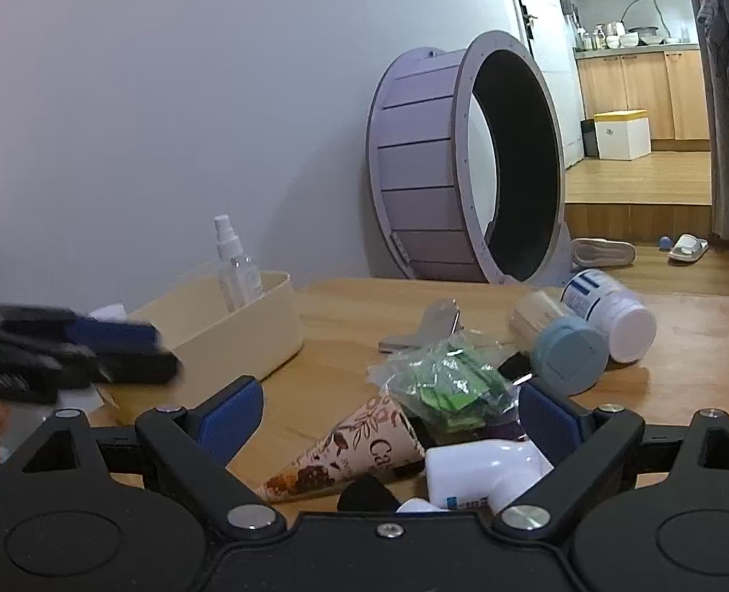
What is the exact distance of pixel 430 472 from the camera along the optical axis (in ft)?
0.703

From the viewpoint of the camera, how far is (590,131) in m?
2.844

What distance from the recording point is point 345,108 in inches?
50.71

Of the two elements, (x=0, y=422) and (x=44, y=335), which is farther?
(x=44, y=335)

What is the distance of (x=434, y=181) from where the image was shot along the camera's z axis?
109.8 centimetres

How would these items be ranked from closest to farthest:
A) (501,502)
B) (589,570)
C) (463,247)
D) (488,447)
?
(589,570) < (501,502) < (488,447) < (463,247)

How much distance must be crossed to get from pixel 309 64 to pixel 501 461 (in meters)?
1.219

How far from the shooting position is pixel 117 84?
0.807 metres

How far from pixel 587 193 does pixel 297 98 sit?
1.579m

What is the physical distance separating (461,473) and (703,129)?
343.7 cm

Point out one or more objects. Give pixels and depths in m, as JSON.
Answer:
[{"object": "white tube", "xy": [486, 473], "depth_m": 0.206}, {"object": "blue lid", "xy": [561, 345], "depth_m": 0.271}, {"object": "blue-and-white bottle", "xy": [611, 313], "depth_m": 0.282}, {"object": "paper cone", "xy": [346, 451], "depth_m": 0.239}, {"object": "spray bottle", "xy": [237, 263], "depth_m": 0.408}, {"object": "green packet", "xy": [442, 382], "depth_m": 0.275}]

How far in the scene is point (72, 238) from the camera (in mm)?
794

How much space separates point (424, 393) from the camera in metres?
0.270

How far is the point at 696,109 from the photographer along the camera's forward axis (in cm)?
244.2

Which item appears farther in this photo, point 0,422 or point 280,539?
point 0,422

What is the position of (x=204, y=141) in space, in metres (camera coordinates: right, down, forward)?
(-0.369, -0.349, 0.986)

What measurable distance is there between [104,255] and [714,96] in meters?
2.008

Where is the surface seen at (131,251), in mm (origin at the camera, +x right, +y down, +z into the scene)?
(-489, -88, 892)
